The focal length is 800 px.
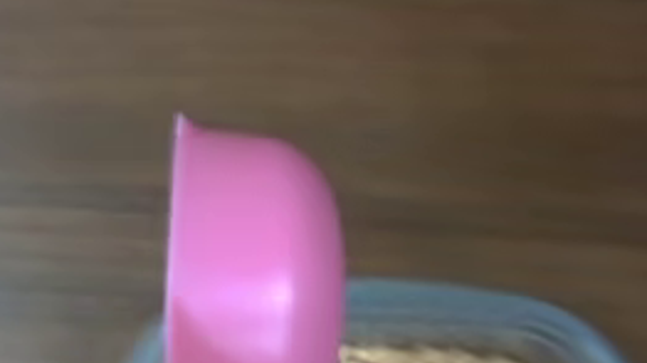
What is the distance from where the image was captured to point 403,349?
0.29 metres

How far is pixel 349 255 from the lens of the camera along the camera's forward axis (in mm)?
342

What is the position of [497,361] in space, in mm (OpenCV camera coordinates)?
(60, 64, 288)

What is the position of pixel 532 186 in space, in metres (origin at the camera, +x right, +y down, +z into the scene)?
(0.086, 0.003, 0.356)

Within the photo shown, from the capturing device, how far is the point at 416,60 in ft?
1.24

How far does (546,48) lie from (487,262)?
10.5 centimetres

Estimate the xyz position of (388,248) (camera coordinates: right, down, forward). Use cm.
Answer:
(2.6, 2.9, 34.4)

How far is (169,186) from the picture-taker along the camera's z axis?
355 millimetres

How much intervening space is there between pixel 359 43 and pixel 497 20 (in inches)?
2.47

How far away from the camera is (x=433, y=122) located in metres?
0.37

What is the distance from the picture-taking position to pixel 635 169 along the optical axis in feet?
1.18

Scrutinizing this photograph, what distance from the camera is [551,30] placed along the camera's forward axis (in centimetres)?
38.5

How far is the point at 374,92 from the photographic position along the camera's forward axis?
37.3 cm

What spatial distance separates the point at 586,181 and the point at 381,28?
11.3 centimetres

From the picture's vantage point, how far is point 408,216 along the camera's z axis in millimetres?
350

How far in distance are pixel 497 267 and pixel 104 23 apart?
215 mm
